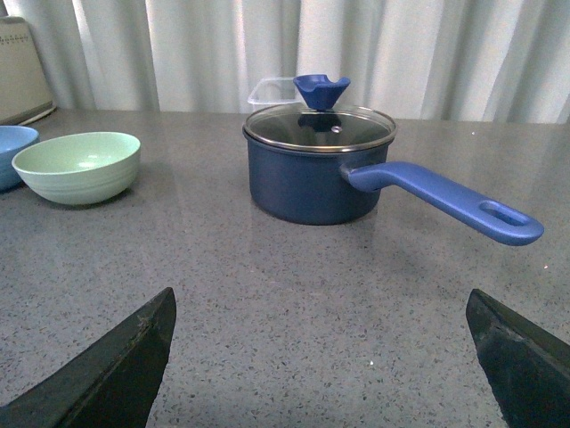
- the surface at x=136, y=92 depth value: 792 millimetres
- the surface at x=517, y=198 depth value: 447 millimetres
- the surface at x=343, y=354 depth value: 243 millimetres
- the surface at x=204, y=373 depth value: 230 millimetres
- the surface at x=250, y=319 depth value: 270 millimetres
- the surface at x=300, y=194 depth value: 367 millimetres
